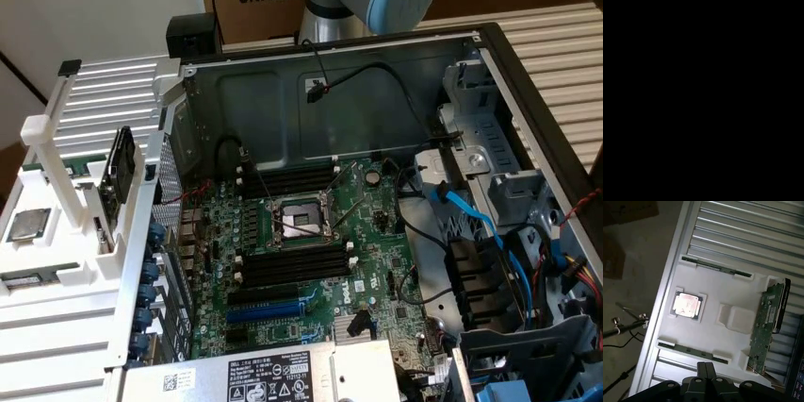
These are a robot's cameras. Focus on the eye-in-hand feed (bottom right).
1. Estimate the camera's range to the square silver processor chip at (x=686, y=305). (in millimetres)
317 mm
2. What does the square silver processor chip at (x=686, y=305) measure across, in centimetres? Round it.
5 cm
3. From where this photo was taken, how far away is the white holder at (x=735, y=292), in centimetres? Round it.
33 cm
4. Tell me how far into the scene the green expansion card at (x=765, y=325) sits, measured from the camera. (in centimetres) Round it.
27 cm
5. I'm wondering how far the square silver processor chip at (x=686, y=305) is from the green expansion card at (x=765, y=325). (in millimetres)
142 mm
